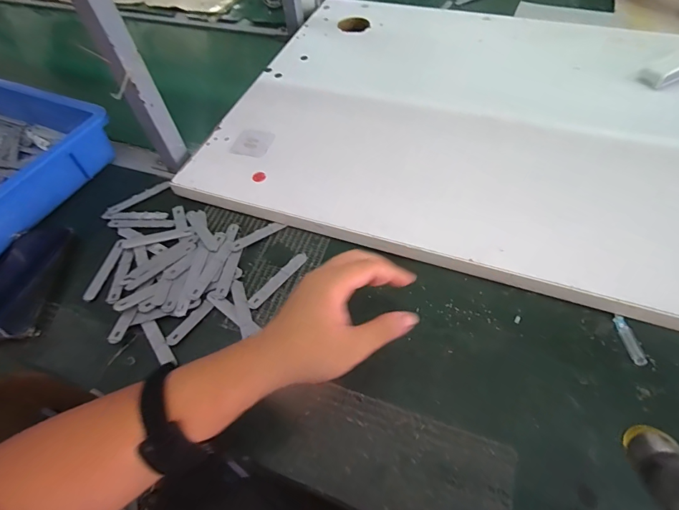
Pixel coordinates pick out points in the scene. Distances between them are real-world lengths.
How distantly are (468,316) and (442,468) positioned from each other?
16.0 centimetres

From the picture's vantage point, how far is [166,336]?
459mm

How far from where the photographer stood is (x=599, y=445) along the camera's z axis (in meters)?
0.37

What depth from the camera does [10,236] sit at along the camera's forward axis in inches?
21.99

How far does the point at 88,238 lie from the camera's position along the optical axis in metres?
0.56

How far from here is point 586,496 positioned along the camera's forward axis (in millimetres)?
347

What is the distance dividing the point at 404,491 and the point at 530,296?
0.825 feet

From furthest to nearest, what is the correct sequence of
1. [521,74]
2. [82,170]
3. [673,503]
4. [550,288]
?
[521,74]
[82,170]
[550,288]
[673,503]

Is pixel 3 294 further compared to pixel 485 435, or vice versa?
pixel 3 294

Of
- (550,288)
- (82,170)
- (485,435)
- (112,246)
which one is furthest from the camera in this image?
(82,170)

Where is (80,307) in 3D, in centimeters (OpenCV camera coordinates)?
(-32.4, 6.6, 50.2)

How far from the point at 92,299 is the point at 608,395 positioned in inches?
23.28

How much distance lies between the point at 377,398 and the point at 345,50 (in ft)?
2.07

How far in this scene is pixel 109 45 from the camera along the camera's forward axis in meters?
0.46

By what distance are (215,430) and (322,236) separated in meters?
0.27

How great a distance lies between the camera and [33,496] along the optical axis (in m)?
0.28

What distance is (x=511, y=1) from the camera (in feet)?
2.85

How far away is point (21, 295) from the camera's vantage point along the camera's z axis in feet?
1.93

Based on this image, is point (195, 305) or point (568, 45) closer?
point (195, 305)

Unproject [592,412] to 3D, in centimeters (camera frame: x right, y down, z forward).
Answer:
(24.3, 15.2, 38.5)

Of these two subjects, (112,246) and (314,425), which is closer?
(314,425)

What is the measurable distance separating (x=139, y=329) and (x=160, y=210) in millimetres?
187

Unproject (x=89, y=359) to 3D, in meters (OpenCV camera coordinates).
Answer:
(-0.283, 0.118, 0.452)
